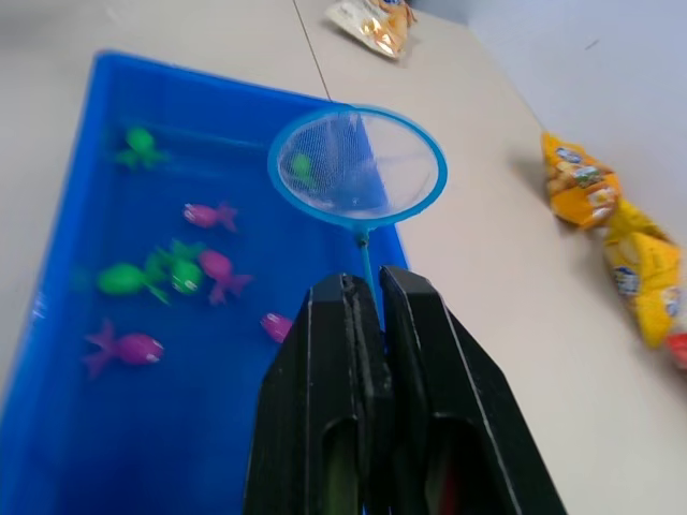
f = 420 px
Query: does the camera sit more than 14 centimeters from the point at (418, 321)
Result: No
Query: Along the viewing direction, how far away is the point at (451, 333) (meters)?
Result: 0.068 meters
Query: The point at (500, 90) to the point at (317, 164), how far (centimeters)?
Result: 64.8 centimeters
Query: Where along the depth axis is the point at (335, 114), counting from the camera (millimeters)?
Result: 189 millimeters
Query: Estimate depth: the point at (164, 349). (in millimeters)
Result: 239 millimeters
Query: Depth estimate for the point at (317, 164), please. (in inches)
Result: 7.2 inches
